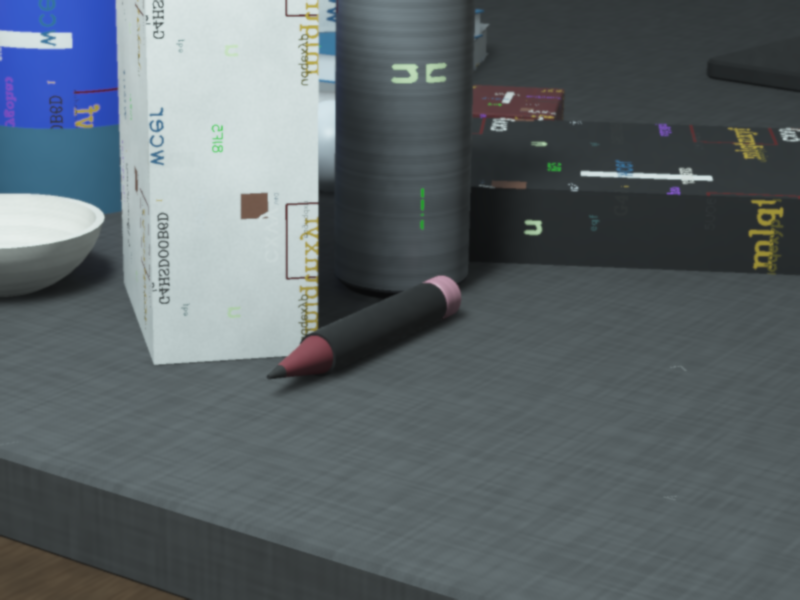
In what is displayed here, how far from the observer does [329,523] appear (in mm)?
535

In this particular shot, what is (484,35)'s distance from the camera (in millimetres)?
1234

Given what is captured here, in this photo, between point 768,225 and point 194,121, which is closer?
point 194,121

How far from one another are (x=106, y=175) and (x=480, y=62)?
42.3cm

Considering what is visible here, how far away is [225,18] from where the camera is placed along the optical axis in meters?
0.628

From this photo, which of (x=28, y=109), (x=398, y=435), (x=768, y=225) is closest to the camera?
(x=398, y=435)

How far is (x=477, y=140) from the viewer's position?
86.0cm

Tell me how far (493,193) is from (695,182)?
3.38 inches

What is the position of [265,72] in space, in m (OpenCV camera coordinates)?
(-0.045, -0.076, 0.637)

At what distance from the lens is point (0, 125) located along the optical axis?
83.7cm

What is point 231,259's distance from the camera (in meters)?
0.653

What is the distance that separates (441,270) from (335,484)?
187mm

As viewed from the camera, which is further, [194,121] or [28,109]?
[28,109]

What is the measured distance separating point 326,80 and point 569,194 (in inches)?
11.88

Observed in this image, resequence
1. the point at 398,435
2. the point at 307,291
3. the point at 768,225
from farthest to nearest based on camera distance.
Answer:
the point at 768,225
the point at 307,291
the point at 398,435

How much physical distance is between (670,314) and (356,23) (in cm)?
16.2

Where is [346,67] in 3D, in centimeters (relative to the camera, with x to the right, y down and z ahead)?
(-2.0, -8.7, 71.6)

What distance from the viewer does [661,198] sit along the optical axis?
77.2cm

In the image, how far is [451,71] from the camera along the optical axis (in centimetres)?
71.1

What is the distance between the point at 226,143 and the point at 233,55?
30 mm

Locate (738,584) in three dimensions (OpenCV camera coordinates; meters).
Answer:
(0.089, 0.075, 0.503)

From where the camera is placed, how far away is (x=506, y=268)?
77.9 cm
